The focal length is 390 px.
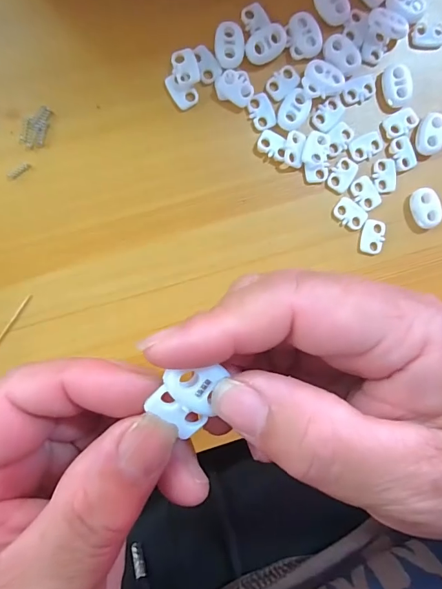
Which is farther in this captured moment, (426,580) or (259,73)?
(259,73)

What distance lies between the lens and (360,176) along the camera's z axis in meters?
0.215

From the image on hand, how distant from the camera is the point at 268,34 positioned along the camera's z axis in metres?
0.200

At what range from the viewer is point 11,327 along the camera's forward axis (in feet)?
0.662

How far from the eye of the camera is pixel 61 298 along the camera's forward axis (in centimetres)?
20.2

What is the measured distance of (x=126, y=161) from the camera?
0.668 ft

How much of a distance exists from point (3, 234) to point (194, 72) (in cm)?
12.7

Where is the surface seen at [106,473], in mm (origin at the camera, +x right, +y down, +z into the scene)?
(-30, 48, 105)

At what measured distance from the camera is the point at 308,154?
20.8cm

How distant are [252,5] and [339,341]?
195 mm

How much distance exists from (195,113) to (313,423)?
0.172 m

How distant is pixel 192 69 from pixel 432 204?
0.146 meters

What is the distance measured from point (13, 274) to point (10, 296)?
0.038ft

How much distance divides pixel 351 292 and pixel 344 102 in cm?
15.9

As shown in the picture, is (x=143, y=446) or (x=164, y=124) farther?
(x=164, y=124)

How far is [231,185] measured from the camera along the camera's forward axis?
0.209 m

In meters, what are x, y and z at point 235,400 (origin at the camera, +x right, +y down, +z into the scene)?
(0.004, 0.029, 0.106)

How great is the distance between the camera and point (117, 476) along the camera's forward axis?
0.344 ft

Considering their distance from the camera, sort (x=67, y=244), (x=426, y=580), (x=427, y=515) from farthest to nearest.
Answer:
(x=67, y=244) > (x=426, y=580) > (x=427, y=515)

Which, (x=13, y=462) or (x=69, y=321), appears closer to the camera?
(x=13, y=462)

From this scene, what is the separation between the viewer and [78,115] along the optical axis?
20.0 centimetres

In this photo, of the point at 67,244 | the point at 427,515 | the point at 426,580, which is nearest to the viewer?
the point at 427,515

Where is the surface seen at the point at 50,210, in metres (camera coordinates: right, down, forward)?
(-0.087, -0.043, 0.200)
